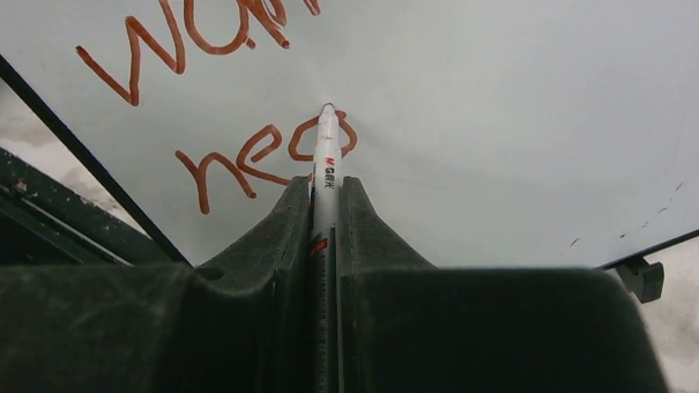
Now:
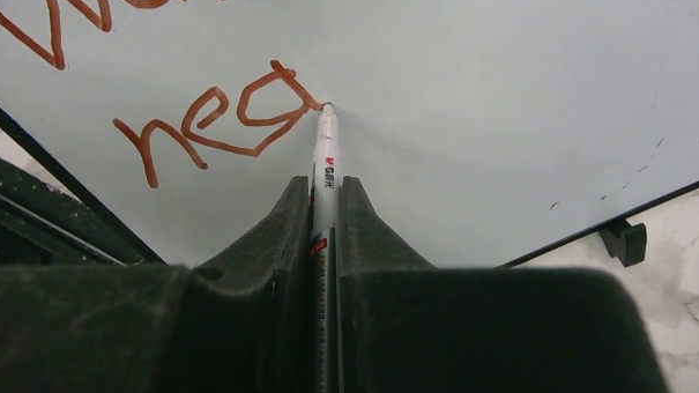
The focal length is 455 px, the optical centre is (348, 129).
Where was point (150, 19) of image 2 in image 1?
[220, 63]
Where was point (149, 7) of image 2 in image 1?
[220, 53]
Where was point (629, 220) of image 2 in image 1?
[646, 258]
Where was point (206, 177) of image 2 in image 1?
[253, 205]
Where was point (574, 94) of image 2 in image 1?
[600, 139]
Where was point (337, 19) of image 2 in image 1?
[388, 67]
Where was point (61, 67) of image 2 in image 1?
[135, 104]
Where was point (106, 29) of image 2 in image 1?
[180, 71]
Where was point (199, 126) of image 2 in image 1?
[252, 159]
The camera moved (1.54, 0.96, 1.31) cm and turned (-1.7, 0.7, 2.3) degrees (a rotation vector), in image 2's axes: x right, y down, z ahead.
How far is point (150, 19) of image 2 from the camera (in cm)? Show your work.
Same point in image 1: (220, 63)
Lens distortion: small
Without the rotation = (220, 63) rotated by (1.7, -0.7, -2.3) degrees = (211, 54)
Disparity in x = 211 - 150 = 61 px
Pixels from centre = 211 - 348 = -137 px
Depth = (focal length × move right - pixels from centre × move ahead) / disparity = (455 × 1.54 - (-137) × 1.31) / 61 = (700.7 - (-179.47)) / 61 = 880.17 / 61 = 14.4 cm
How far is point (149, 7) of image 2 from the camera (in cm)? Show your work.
Same point in image 1: (220, 53)
Lens distortion: small
Without the rotation = (220, 53) rotated by (1.7, -0.7, -2.3) degrees = (210, 44)
Disparity in x = 210 - 149 = 61 px
Pixels from centre = 210 - 348 = -138 px
Depth = (focal length × move right - pixels from centre × move ahead) / disparity = (455 × 1.54 - (-138) × 1.31) / 61 = (700.7 - (-180.78)) / 61 = 881.48 / 61 = 14.5 cm
